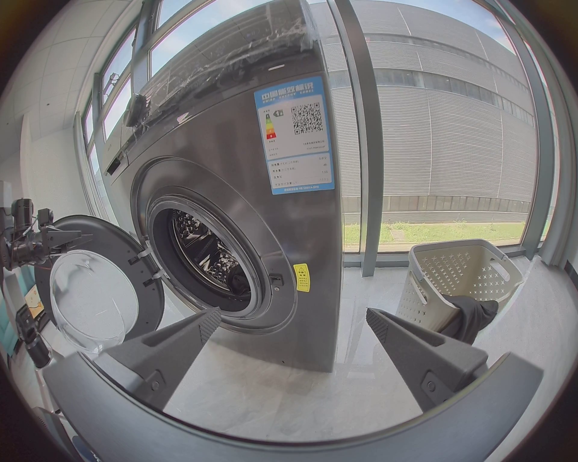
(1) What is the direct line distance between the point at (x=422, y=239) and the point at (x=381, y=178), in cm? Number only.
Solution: 53.8
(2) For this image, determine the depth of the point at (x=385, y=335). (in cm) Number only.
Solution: 7.0
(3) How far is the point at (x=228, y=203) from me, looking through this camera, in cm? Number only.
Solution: 19.9
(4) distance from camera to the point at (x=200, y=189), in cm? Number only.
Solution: 20.3
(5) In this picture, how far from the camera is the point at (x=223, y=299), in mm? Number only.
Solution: 415
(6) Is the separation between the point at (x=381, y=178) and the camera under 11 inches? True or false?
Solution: False.
